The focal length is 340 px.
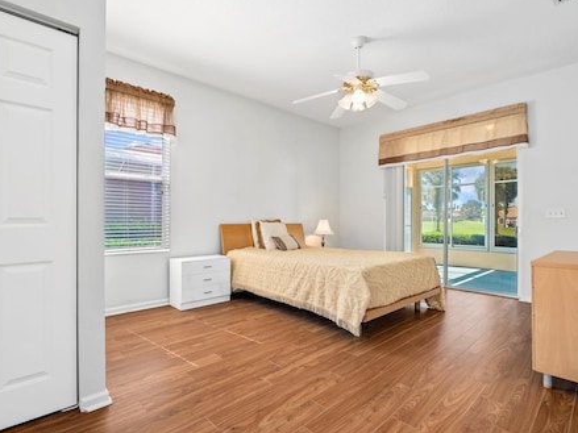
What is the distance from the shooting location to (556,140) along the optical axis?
4.39 metres

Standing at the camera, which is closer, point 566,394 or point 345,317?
point 566,394

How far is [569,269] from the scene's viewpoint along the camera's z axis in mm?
2196

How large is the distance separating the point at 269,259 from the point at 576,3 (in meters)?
3.42

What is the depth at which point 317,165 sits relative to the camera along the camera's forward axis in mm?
6138

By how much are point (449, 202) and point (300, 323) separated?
3.40m

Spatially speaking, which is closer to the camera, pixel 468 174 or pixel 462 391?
pixel 462 391

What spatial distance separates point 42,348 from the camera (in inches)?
61.6

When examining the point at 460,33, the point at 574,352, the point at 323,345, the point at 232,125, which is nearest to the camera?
the point at 574,352

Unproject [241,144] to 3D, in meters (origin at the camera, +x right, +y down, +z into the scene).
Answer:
(-0.71, -1.04, 4.86)

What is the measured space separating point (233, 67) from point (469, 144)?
329cm

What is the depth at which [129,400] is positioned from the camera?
1.83 metres

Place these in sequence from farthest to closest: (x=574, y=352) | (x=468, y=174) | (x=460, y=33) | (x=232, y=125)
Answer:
(x=468, y=174) > (x=232, y=125) > (x=460, y=33) > (x=574, y=352)

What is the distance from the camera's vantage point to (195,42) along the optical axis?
3.27m

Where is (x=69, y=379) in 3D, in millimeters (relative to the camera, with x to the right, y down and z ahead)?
(-1153, 852, 1670)

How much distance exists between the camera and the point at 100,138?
1.74 metres

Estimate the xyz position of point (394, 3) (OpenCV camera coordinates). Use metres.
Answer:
(0.80, -1.68, 2.81)

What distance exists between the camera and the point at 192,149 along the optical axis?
4.24 meters

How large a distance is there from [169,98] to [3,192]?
9.04 feet

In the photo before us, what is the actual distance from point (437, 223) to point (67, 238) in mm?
5441

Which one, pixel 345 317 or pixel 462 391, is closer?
pixel 462 391

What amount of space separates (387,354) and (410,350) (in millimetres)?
208

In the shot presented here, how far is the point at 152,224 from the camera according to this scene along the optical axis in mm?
3876
